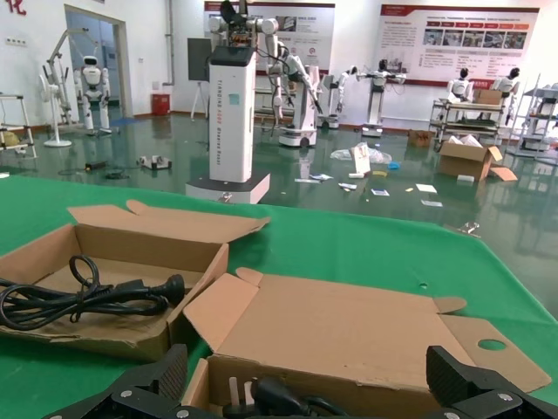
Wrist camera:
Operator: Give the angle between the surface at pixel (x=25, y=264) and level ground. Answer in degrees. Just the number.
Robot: 82
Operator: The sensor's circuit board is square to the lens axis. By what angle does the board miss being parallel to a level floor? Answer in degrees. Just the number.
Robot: 70
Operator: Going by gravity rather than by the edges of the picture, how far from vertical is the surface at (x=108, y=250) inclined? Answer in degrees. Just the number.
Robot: 6
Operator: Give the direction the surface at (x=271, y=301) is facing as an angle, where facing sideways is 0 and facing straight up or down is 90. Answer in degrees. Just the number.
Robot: 78
